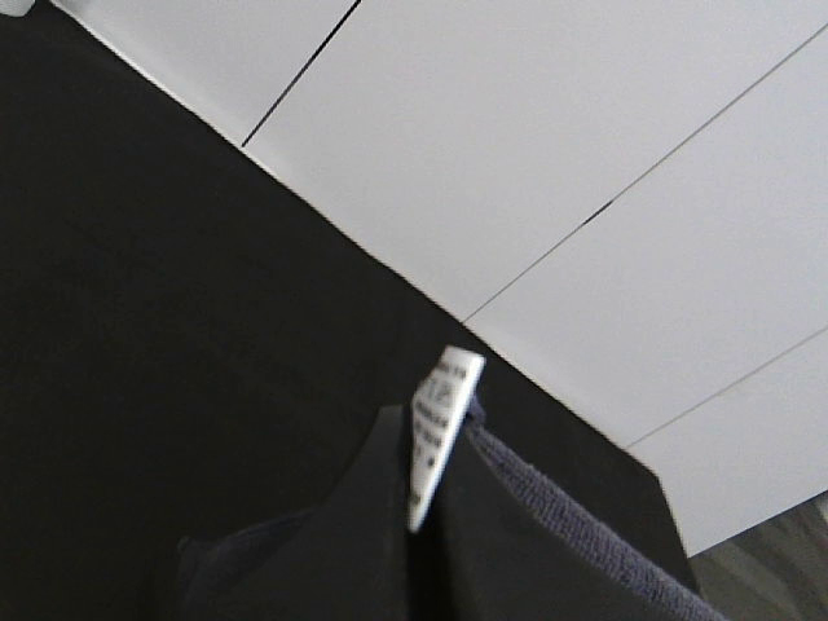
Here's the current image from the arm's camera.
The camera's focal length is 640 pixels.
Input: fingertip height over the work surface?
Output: Approx. 31.0 cm
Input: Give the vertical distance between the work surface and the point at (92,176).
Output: Approx. 0.0 cm
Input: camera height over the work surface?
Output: Approx. 38.0 cm
